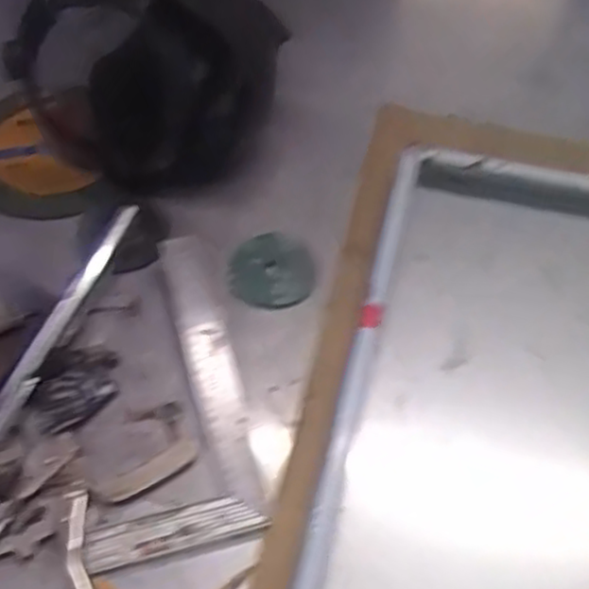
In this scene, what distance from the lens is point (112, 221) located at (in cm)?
76.3

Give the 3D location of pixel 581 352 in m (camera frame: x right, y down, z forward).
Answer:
(0.289, 0.058, 0.749)

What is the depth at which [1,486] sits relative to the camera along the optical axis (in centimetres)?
61.1

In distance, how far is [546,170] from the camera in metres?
0.819

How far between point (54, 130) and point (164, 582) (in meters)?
0.539

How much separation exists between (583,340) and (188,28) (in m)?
0.501

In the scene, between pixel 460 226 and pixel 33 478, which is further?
pixel 460 226

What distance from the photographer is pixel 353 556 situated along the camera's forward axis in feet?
1.957

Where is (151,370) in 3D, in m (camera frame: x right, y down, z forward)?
(-0.134, 0.071, 0.703)

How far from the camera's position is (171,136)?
0.803 metres

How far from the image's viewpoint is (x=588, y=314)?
767 mm

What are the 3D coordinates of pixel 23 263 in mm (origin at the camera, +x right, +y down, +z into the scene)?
(-272, -31, 759)

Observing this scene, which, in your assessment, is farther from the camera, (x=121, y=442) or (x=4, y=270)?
(x=4, y=270)

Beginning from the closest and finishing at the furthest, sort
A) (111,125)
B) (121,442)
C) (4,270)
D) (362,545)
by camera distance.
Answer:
(362,545) < (121,442) < (4,270) < (111,125)

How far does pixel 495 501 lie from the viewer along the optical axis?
2.089 ft

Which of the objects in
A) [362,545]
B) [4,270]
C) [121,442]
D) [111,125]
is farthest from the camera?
[111,125]

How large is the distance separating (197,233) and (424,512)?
14.23 inches

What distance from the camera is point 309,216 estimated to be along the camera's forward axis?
32.52 inches

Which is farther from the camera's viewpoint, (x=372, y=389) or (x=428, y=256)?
(x=428, y=256)

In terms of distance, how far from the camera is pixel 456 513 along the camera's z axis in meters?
0.625

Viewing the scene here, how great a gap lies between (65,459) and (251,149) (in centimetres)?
38.4

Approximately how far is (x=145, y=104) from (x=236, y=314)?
24.6 cm

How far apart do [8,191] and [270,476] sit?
451 millimetres
